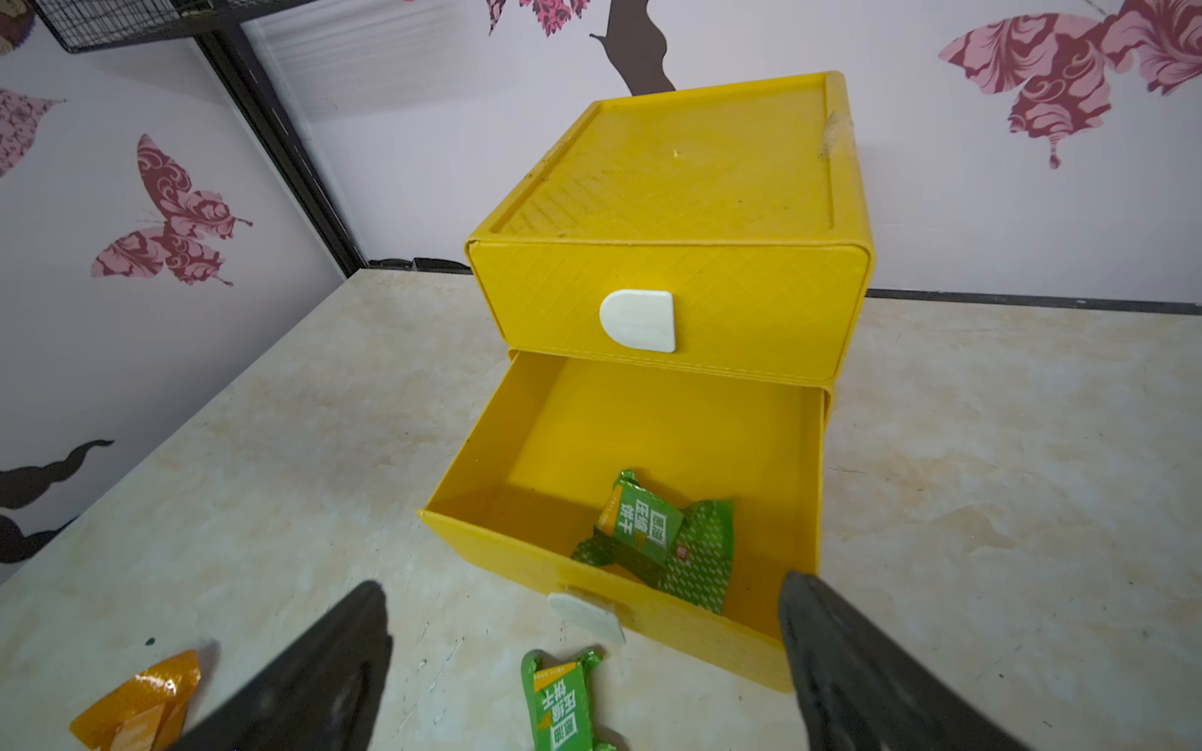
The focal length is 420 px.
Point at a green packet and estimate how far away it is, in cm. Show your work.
Position in the image: (690, 572)
Endpoints: (602, 511), (733, 561)
Apparent size = sqrt((733 - 602)**2 + (561 - 511)**2) = 140 px
True size ~ 7.2 cm
Depth = focal length * true size / apparent size = 420 * 7.2 / 140 = 21.6 cm
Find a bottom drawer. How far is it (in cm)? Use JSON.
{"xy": [711, 436], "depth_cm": 27.9}
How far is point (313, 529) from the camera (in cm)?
39.0
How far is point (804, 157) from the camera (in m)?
0.223
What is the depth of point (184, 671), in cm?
30.7
